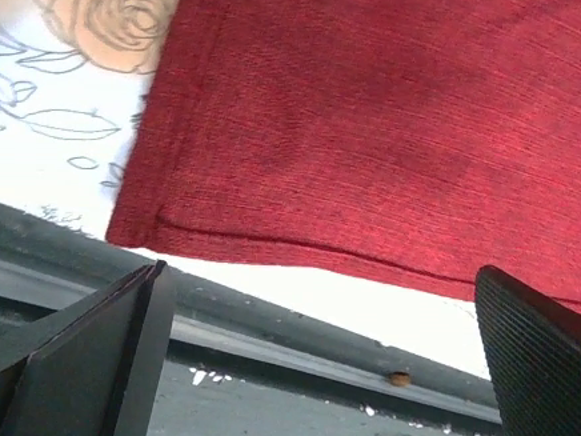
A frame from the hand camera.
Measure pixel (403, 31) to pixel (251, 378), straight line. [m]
0.140 meters
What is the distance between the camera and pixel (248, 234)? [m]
0.165 meters
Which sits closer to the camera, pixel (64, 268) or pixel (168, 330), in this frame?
Pixel (168, 330)
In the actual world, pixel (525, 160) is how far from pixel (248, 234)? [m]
0.083 meters
